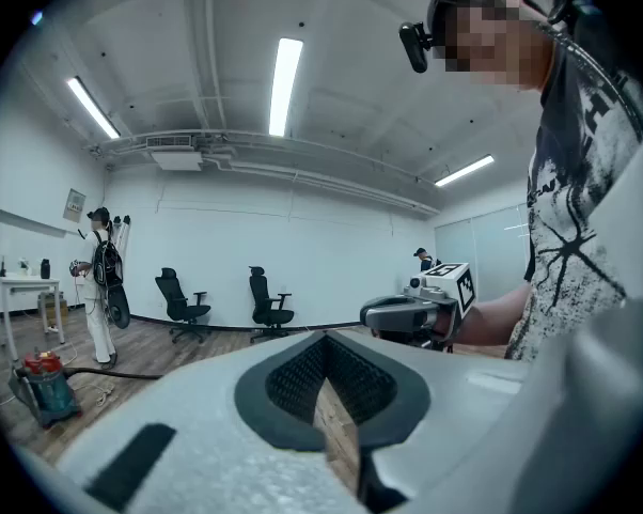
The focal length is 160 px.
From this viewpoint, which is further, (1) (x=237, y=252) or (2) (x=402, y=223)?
(2) (x=402, y=223)

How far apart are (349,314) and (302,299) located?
1.055m

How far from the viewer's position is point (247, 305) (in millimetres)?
2649

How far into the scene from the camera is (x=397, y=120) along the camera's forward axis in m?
2.218

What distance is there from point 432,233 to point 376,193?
7.419 feet

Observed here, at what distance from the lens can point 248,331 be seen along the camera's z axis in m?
2.589

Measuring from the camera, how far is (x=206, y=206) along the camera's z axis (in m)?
2.548

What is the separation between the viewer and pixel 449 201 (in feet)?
11.547

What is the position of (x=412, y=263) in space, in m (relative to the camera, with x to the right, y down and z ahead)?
(2.384, 0.176, 3.907)

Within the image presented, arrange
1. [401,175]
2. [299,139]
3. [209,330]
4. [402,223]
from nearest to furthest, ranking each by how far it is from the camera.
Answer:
1. [299,139]
2. [209,330]
3. [401,175]
4. [402,223]

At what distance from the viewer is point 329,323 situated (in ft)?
10.144

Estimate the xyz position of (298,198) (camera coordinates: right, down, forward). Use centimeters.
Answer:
(-46.1, -118.2, 311.8)

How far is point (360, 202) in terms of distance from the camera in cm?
358.1

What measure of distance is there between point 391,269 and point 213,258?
3742 mm

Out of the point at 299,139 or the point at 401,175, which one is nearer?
the point at 299,139

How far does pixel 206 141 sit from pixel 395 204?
13.149 feet

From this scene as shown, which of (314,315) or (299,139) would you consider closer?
(299,139)

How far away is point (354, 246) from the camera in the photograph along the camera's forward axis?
11.156ft

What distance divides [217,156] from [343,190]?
7.753ft

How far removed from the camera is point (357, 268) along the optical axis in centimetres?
337.3

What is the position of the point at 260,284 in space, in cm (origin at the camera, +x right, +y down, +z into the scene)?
(-97.1, 44.3, 245.7)

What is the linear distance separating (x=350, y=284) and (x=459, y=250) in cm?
285.5

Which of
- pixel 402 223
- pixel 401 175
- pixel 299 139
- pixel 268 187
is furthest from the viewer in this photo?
pixel 402 223
